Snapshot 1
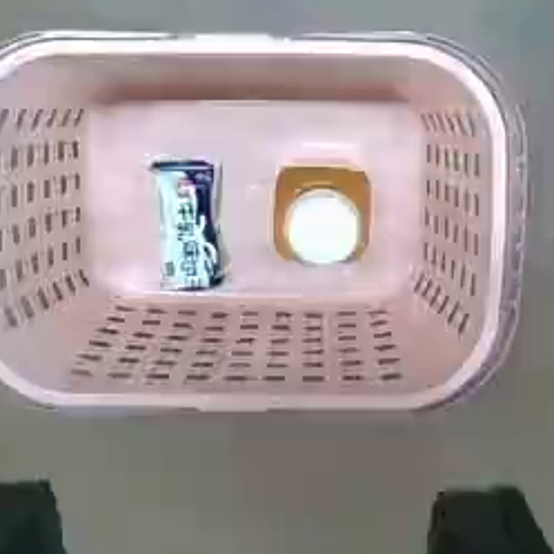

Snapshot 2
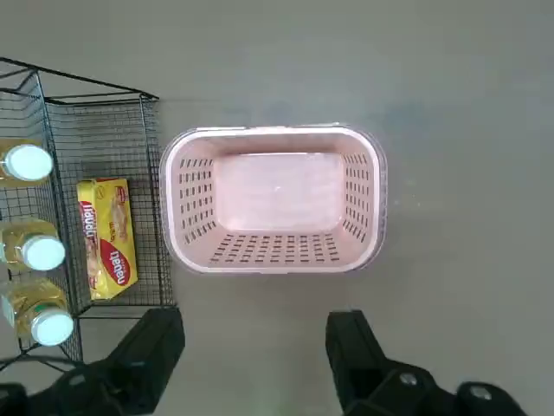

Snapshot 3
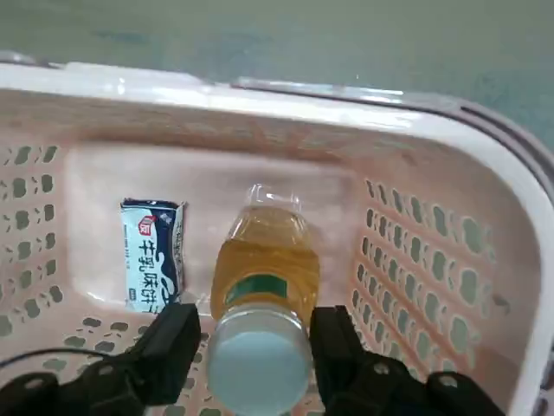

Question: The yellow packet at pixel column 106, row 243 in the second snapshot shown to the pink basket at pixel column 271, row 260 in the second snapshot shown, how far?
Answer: Straight line: 0.292 m.

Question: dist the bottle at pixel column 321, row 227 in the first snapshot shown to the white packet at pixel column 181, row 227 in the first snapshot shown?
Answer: The distance is about 0.171 m.

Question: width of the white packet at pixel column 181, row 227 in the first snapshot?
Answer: 0.037 m or so.

